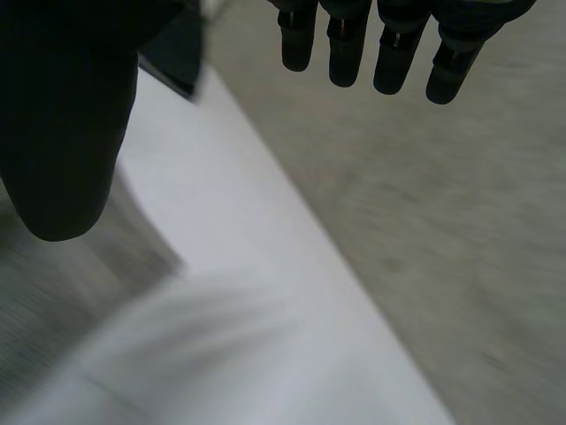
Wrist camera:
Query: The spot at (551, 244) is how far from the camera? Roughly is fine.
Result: The depth is 504mm.
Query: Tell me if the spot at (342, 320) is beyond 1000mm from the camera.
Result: no
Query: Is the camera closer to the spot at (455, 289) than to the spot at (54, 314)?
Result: no
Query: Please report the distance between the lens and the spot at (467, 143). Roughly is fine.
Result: Somewhere near 575mm.
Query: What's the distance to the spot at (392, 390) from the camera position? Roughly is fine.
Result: Somewhere near 464mm.
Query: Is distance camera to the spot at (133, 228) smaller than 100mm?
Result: no
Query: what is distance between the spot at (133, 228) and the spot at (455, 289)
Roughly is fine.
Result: Straight line: 502mm.
